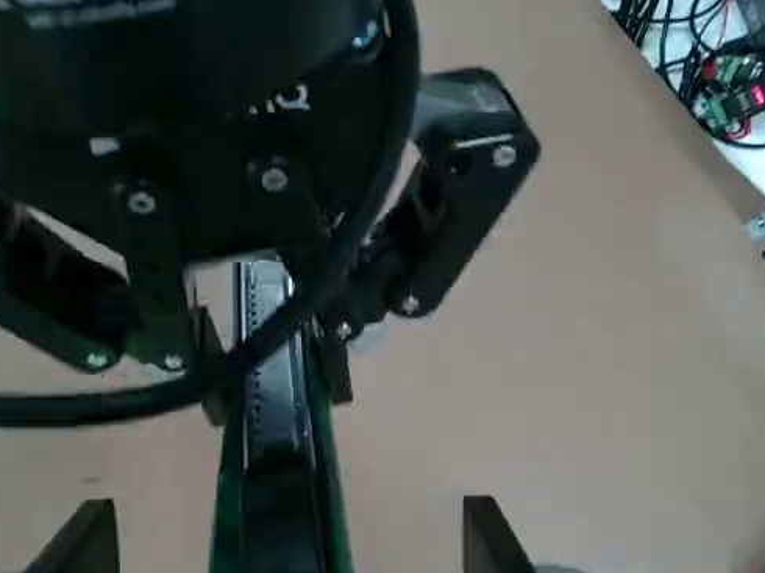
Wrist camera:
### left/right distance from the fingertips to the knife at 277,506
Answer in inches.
Left 0.1 inches

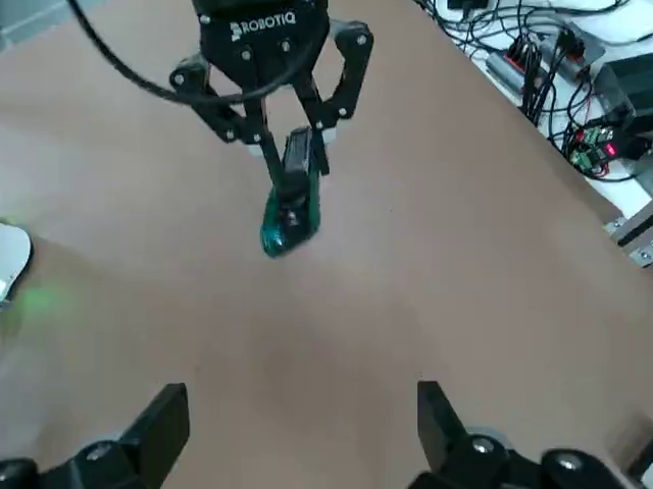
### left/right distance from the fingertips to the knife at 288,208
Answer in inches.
Left 0.7 inches

